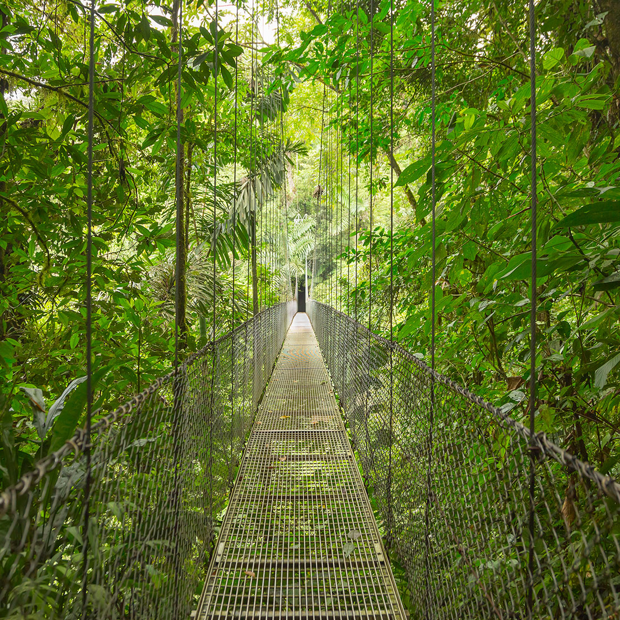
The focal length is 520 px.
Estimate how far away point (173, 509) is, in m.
2.61
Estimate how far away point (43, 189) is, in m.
3.13
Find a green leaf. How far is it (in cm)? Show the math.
Pixel: (72, 412)
Opposite edges: (49, 451), (106, 366)
Span in the image = sqrt((106 - 49)**2 + (451 - 366)**2) = 102 px
Real span ~ 44.4 cm
Depth = focal length * real span / span in the image = 520 * 44.4 / 102 = 226.4 cm
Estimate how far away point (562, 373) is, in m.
2.85
